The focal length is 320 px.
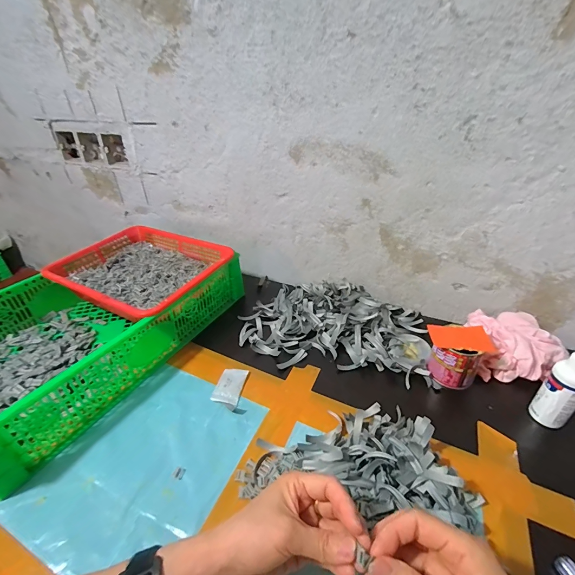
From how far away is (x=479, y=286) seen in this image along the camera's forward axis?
549mm

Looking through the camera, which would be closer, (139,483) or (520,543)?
(520,543)

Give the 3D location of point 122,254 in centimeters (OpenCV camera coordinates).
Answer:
(-36.2, -7.3, 69.0)

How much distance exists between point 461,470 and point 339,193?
45.1cm

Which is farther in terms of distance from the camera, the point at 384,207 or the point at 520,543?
the point at 384,207

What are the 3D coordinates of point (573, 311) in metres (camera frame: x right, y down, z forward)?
(0.456, 0.038, 0.503)

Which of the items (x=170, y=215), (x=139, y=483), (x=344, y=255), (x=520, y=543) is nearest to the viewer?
(x=520, y=543)

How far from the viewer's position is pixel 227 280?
0.633 m

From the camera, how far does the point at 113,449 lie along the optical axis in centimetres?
39.9

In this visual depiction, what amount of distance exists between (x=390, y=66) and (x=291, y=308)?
0.415 metres

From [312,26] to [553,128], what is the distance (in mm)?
360

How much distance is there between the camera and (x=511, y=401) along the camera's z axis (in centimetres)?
46.9

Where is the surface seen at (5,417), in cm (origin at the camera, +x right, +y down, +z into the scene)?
(-29.6, 13.6, 33.2)

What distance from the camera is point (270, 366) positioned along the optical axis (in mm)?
513

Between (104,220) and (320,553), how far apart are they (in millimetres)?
1041

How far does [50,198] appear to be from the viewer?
1.019 metres

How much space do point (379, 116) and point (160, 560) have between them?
58.9cm

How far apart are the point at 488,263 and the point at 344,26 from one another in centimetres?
42.4

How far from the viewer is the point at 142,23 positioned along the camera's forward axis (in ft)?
1.897

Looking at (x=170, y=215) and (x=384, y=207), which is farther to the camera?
(x=170, y=215)

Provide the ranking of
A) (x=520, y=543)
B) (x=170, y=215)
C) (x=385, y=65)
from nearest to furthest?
1. (x=520, y=543)
2. (x=385, y=65)
3. (x=170, y=215)

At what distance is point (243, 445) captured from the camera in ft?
1.312

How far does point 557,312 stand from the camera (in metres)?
0.511
